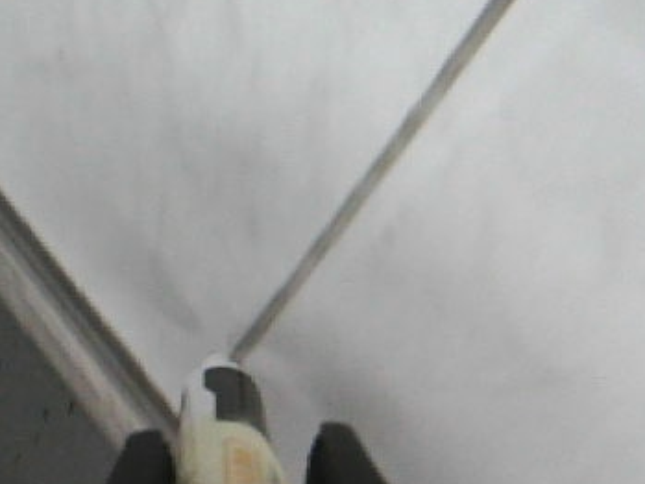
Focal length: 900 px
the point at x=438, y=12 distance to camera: 0.173 m.
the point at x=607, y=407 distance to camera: 0.177 m.
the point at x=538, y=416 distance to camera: 0.183 m.
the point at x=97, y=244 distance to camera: 0.219 m.
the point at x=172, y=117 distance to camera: 0.202 m.
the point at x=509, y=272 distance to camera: 0.179 m.
